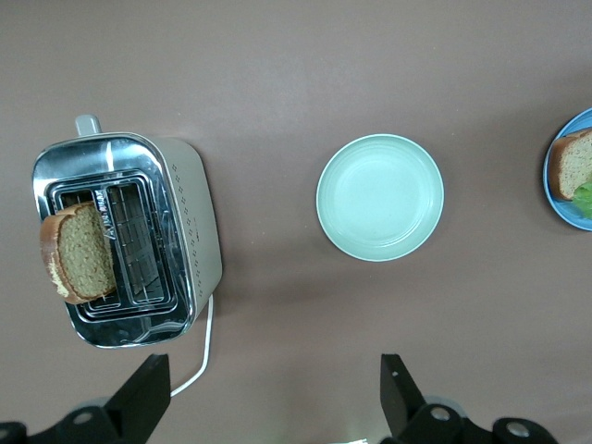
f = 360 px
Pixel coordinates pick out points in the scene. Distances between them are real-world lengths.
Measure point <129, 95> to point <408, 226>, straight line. About 0.481 m.
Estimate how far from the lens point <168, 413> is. The depth is 0.648 m.
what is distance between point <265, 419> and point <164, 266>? It's about 0.399 m.
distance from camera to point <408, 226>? I'd say 0.581 m.
